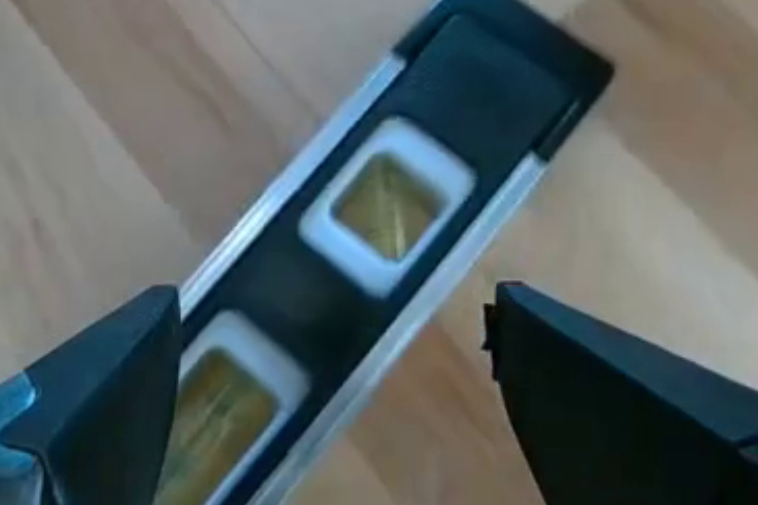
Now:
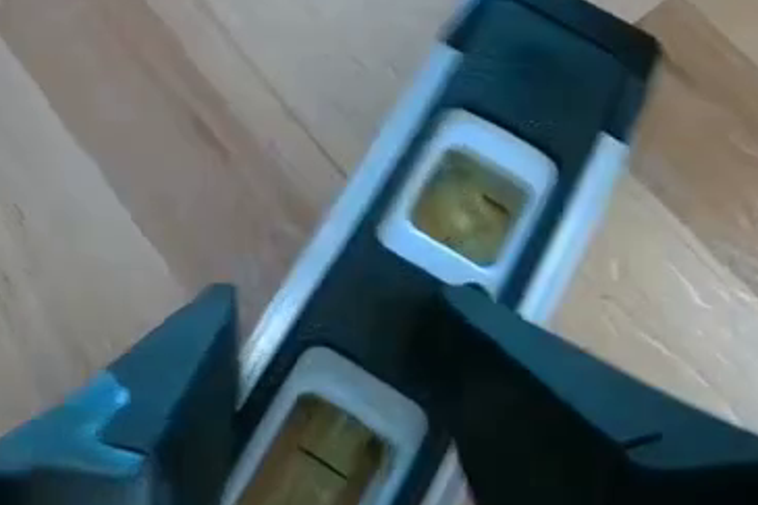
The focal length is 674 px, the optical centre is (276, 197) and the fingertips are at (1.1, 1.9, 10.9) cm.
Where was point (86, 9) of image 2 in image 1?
[104, 1]
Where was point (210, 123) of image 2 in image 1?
[212, 94]
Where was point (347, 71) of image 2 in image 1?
[336, 45]
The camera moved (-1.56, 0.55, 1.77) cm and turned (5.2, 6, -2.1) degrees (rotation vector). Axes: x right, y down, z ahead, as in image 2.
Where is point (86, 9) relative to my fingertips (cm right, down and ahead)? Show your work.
Match in image 1: (104, 1)
Lens distortion: small
With the camera's turn undone = (104, 1) rotated by (-5.2, -6, 2.1) degrees = (38, 53)
Disparity in x = 38 - 86 = -48 px
Pixels from centre = 38 - 276 = -238 px
Depth = (focal length × move right - pixels from centre × move ahead) / disparity = (674 × (-1.56) - (-238) × 1.77) / (-48) = (-1051.44 - (-421.26)) / (-48) = -630.18 / (-48) = 13.1 cm
Right of the camera = (x - centre x) × depth / focal length = (86 - 276) × 13.1 / 674 = -3.7 cm
Down from the camera = (y - centre y) × depth / focal length = (9 - 197) × 13.1 / 674 = -3.7 cm
From the fingertips = (right, down, depth) - fingertips = (-3.7, -3.7, 13.1) - (1.1, 1.9, 10.9) = (-4.8, -5.6, 2.2) cm
Would closing now pinch that exact spot? no
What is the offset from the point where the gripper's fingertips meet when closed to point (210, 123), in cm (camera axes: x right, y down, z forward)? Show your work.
Match in image 1: (212, 94)
Lens distortion: small
With the camera's turn undone = (212, 94) rotated by (-5.2, -6, 2.1) degrees = (144, 151)
Disparity in x = 144 - 210 = -66 px
Pixels from centre = 144 - 276 = -132 px
Depth = (focal length × move right - pixels from centre × move ahead) / disparity = (674 × (-1.56) - (-132) × 1.77) / (-66) = (-1051.44 - (-233.64)) / (-66) = -817.8 / (-66) = 12.4 cm
Right of the camera = (x - centre x) × depth / focal length = (210 - 276) × 12.4 / 674 = -1.2 cm
Down from the camera = (y - centre y) × depth / focal length = (123 - 197) × 12.4 / 674 = -1.4 cm
From the fingertips = (right, down, depth) - fingertips = (-1.2, -1.4, 12.4) - (1.1, 1.9, 10.9) = (-2.3, -3.3, 1.5) cm
Would closing now pinch that exact spot? no
